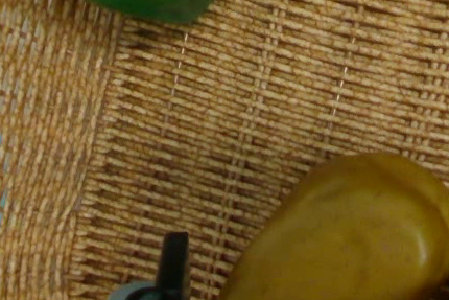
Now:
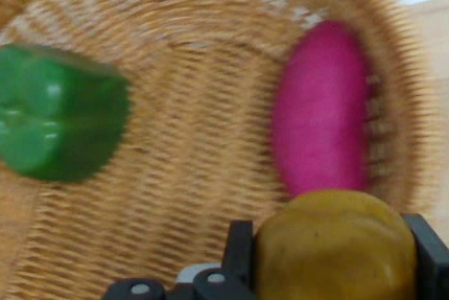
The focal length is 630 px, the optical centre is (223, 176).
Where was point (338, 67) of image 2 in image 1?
out of view
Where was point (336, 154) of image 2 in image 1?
out of view
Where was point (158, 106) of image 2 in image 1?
out of view
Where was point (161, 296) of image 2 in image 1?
on the gripper
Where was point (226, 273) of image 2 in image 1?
on the gripper
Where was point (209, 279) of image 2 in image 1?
on the gripper
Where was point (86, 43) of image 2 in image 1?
out of view
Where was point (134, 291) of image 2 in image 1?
on the gripper
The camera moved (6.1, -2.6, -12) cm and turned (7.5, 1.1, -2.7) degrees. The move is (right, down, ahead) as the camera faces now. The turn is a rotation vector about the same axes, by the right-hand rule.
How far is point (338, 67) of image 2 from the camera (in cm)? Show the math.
Same point in image 1: out of view, so can't triangulate
Depth by eye ≈ 30.2 cm
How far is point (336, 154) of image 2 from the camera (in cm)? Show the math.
Same point in image 1: out of view, so can't triangulate
Depth by eye ≈ 29.8 cm
